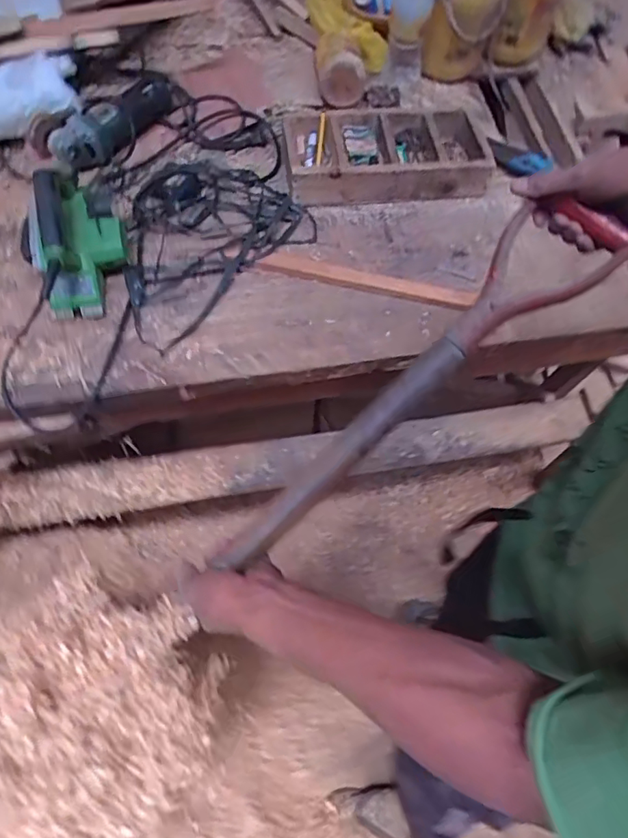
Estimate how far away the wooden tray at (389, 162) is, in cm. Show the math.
Edges: (285, 159), (491, 151)
True size ≈ 40.0 cm
Size in the image = √((491 - 285)² + (159 - 151)²) = 206 px
Focal length ≈ 530 px
Distance from the camera = focal length × true size / size in the image = 530 × 40.0 / 206 = 102.9 cm
